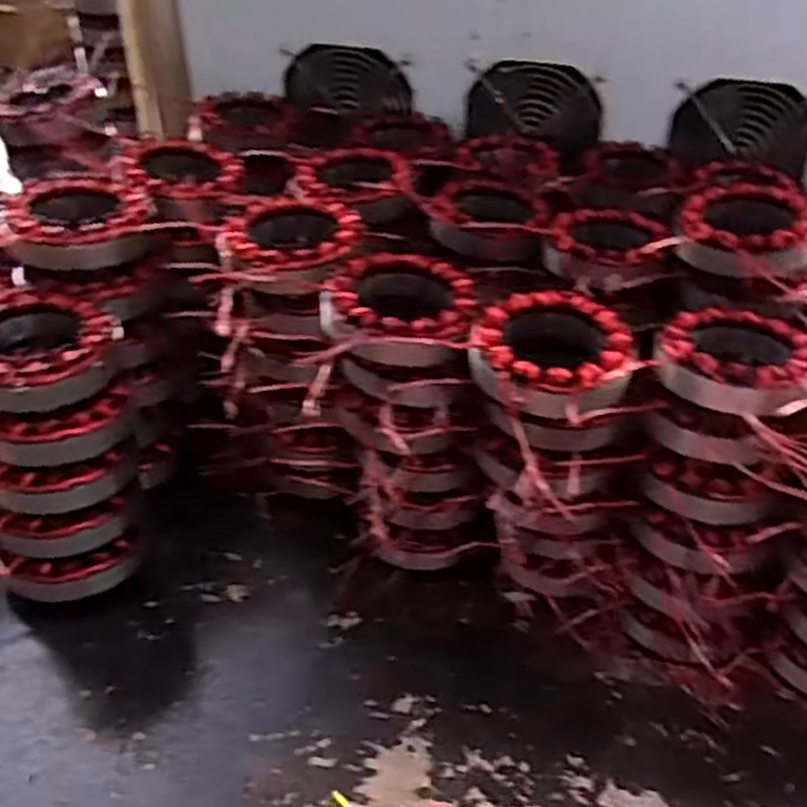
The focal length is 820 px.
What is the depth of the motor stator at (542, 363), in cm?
44.3
